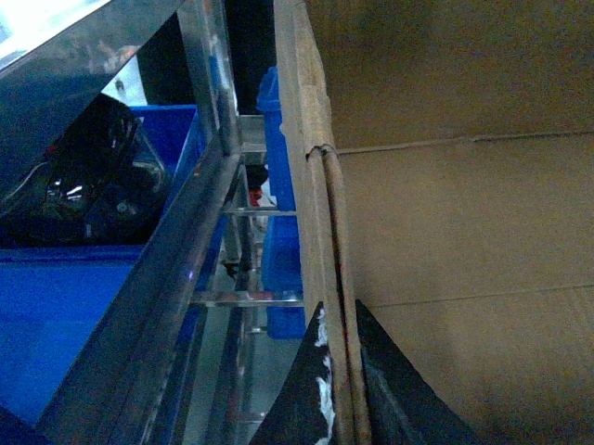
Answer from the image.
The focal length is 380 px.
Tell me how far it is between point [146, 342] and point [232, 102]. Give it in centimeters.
52.1 cm.
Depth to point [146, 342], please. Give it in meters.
0.375 m.
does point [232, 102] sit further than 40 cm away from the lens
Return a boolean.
True
